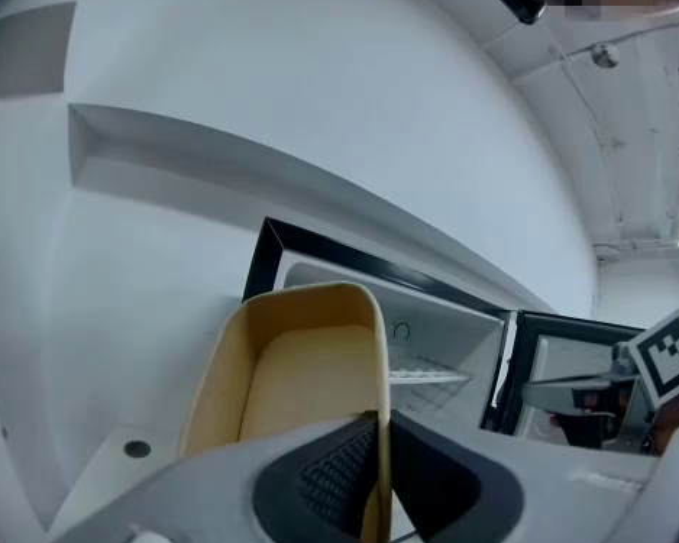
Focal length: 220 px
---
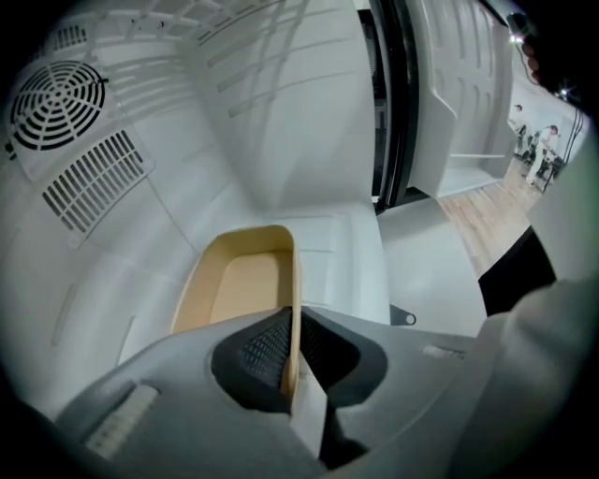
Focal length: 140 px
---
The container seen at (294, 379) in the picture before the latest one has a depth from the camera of 6.0in.
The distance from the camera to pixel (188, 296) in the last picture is 4.9in.
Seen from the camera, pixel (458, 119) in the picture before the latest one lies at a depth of 28.0in.
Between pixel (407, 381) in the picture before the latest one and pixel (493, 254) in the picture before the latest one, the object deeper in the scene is pixel (493, 254) in the picture before the latest one.
